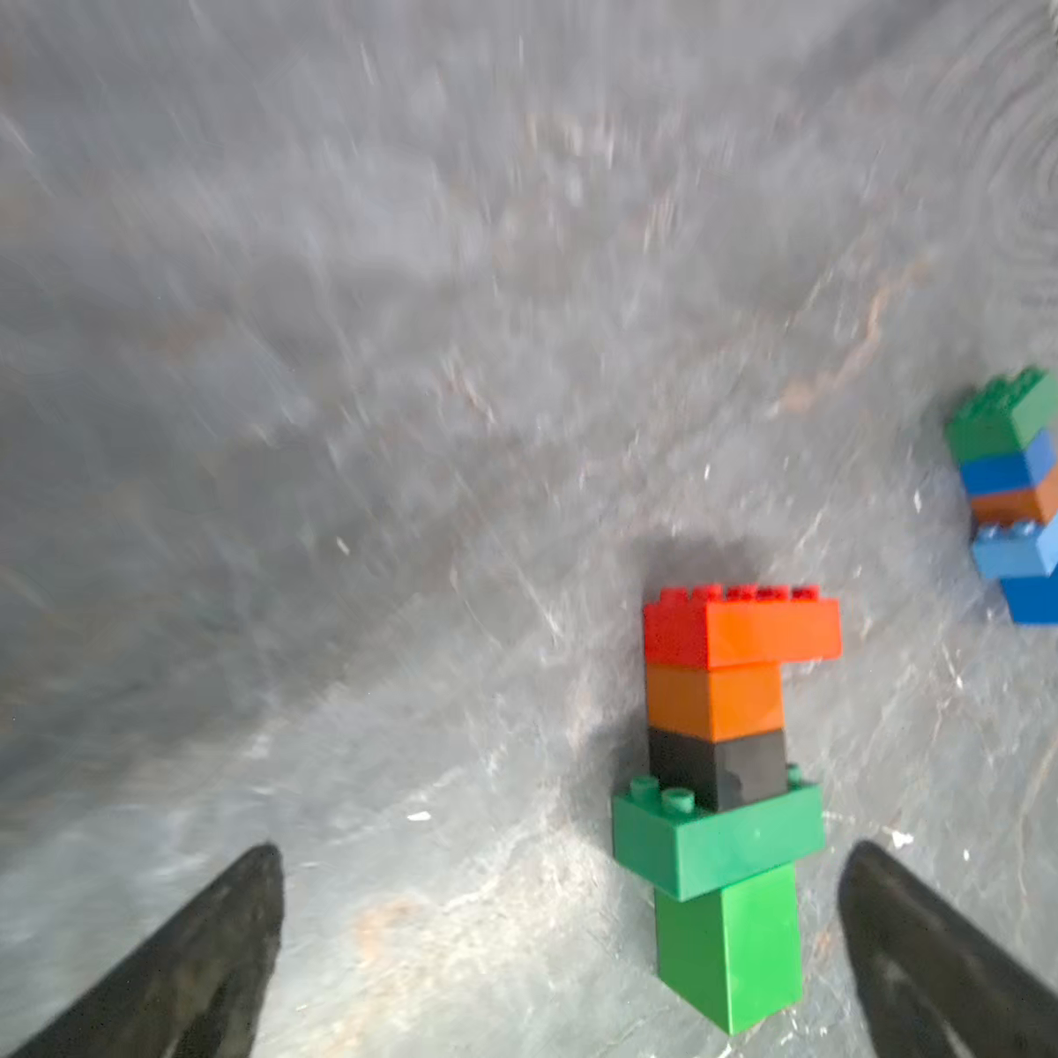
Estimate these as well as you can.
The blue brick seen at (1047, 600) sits 32 centimetres from the camera.
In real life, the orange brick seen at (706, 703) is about 4 centimetres long.
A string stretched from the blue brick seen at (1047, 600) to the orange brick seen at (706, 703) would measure 26 centimetres.
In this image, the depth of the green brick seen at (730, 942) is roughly 17 centimetres.
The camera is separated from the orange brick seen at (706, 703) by 18 centimetres.
